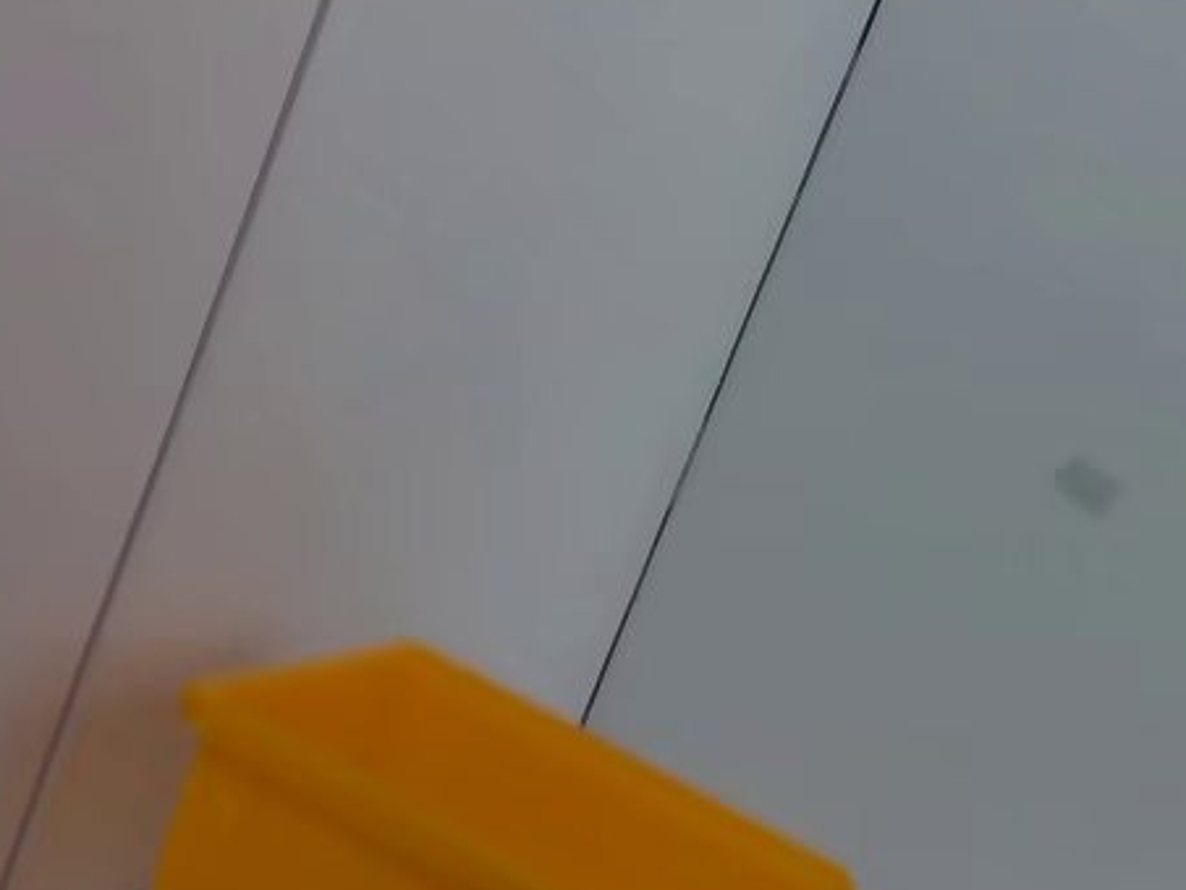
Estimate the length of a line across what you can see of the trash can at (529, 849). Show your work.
Physical size ≈ 20.9 cm
Endpoints: (161, 849), (802, 849)
Apparent size = 802 - 161 = 641 px
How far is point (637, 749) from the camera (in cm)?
87.5
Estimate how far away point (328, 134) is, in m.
0.498
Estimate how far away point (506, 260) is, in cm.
61.3
